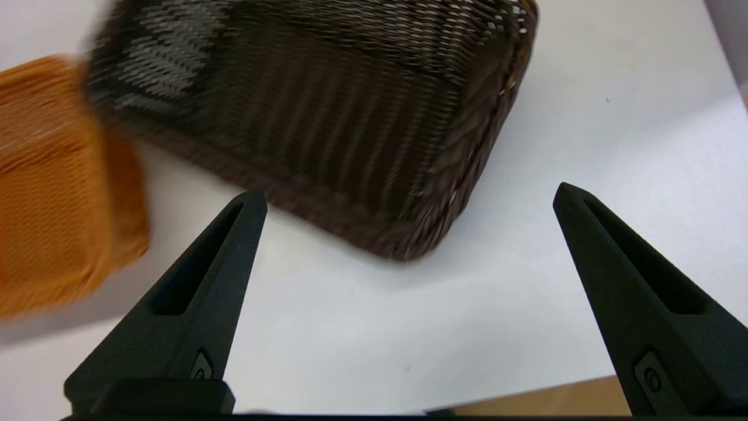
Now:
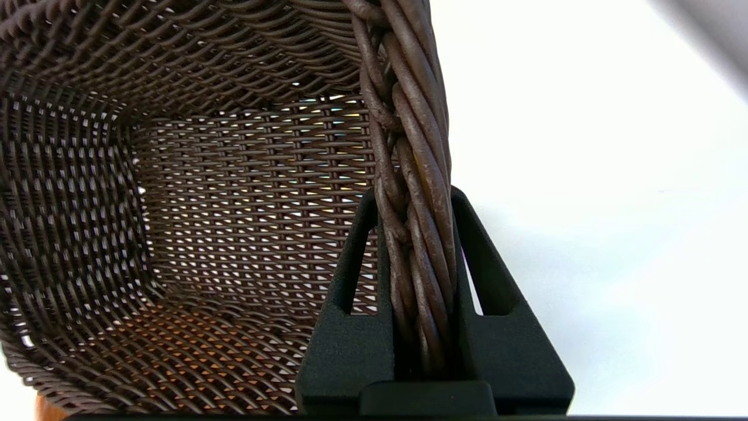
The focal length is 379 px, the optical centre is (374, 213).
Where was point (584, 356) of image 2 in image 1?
[459, 249]
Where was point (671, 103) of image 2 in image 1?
[610, 21]
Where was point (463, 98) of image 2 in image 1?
out of view
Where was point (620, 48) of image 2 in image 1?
out of view
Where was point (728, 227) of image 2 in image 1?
[620, 150]
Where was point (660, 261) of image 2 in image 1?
[554, 171]
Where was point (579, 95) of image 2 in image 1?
out of view
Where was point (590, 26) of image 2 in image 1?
out of view
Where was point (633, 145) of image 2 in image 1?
[564, 54]
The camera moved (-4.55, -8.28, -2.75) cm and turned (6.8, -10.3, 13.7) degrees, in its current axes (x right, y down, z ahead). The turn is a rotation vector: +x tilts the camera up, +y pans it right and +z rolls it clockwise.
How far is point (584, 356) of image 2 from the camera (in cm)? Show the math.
Same point in image 1: (459, 249)
Lens distortion: small
Without the rotation = (459, 249) rotated by (-6.8, 10.3, -13.7) degrees = (548, 267)
Parallax in y = 267 − 356 = -89 px
Pixels from centre = 267 − 213 = 54 px
Depth = (focal length × move down − pixels from centre × move ahead) ÷ parallax = (379 × (-8.28) − 54 × (-2.75)) ÷ (-89) = (-3138.12 − (-148.5)) ÷ (-89) = -2989.62 ÷ (-89) = 33.6 cm
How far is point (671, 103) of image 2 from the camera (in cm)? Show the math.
Same point in image 1: (610, 21)
Lens distortion: small
Without the rotation = (610, 21) rotated by (-6.8, 10.3, -13.7) degrees = (643, -6)
Parallax in y = -6 − 103 = -109 px
Pixels from centre = -6 − 213 = -219 px
Depth = (focal length × move down − pixels from centre × move ahead) ÷ parallax = (379 × (-8.28) − (-219) × (-2.75)) ÷ (-109) = (-3138.12 − 602.25) ÷ (-109) = -3740.37 ÷ (-109) = 34.3 cm
